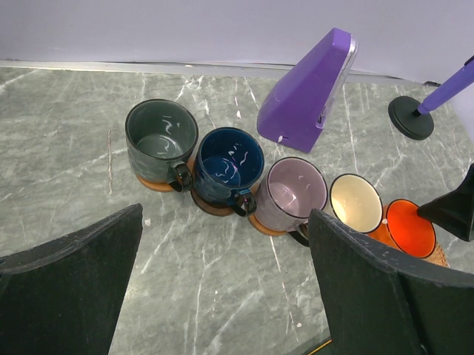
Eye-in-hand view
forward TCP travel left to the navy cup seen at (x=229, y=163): 22 centimeters
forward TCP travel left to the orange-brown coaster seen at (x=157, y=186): 18 centimeters
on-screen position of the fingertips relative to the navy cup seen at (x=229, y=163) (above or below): below
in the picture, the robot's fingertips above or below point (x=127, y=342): above
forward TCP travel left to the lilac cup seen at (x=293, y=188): 19 centimeters
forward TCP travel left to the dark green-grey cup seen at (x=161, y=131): 24 centimeters
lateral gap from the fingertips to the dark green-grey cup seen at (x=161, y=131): left by 11 centimeters
